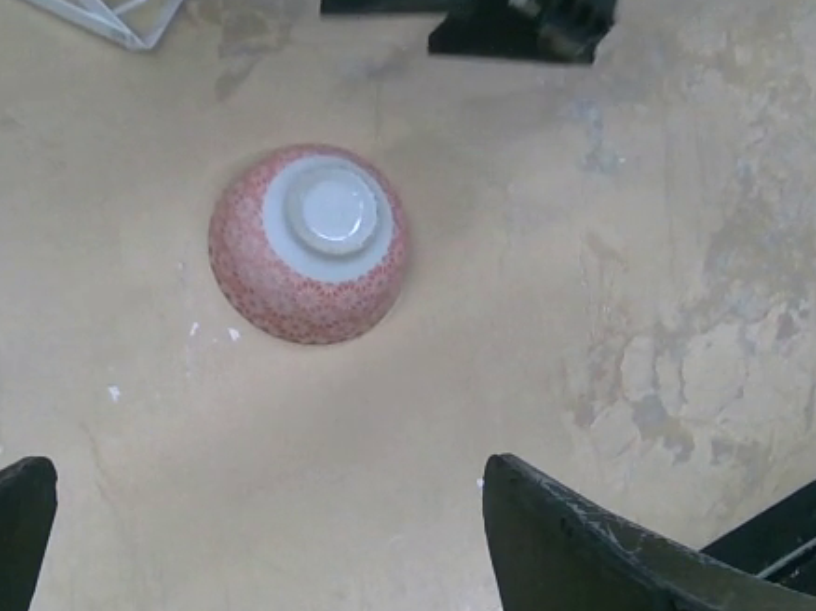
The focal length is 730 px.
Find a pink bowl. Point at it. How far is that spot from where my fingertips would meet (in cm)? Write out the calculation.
Where the fingertips would meet: pixel (267, 472), depth: about 14.8 cm
Pink bowl: pixel (308, 241), depth: about 36.3 cm
Forward = object depth - fingertip depth = 36.3 - 14.8 = 21.5 cm
Right of the fingertips: about 0.9 cm
Down from the fingertips: about -8.0 cm
Straight-line distance = sqrt(forward^2 + right^2 + down^2) = sqrt(21.5^2 + 0.9^2 + (-8.0)^2) = 23.0 cm
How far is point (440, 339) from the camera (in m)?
0.428
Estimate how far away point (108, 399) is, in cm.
38.1
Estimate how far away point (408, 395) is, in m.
0.417
